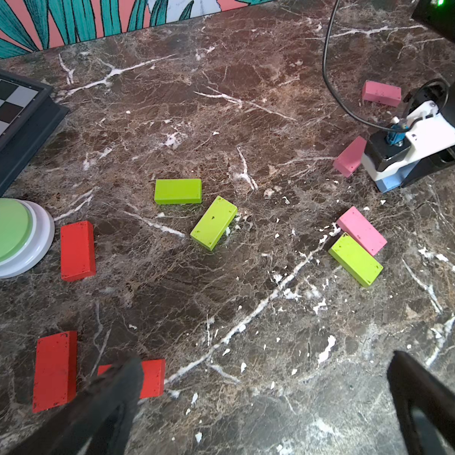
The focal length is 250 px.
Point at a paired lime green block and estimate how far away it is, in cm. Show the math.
Pixel: (347, 251)
Endpoints: (346, 269), (365, 250)
Apparent span = √((365 - 346)² + (269 - 250)²) = 27 px
Real span ≈ 3.4 cm
Distance from the camera = focal length · real span / apparent span = 250 · 3.4 / 27 = 31.5 cm
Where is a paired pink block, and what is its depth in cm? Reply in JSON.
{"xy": [352, 222], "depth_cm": 33.1}
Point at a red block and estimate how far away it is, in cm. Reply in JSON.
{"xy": [54, 386], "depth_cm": 24.1}
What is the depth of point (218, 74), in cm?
43.1
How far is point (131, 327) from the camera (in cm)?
27.9
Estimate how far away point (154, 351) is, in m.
0.272
